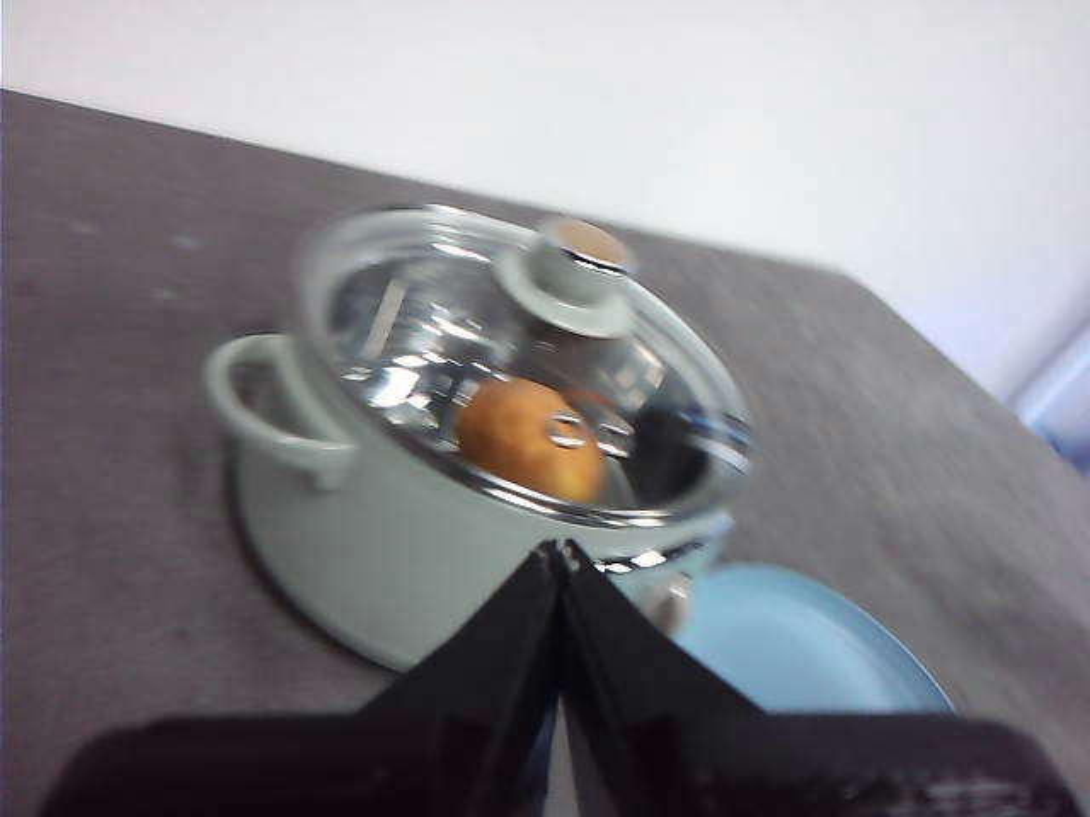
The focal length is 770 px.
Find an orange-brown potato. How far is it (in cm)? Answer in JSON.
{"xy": [530, 441], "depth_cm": 37.4}
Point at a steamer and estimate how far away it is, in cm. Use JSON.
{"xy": [426, 513], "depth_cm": 29.3}
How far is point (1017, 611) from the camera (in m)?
0.622
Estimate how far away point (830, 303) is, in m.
1.036
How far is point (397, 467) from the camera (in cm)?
29.0
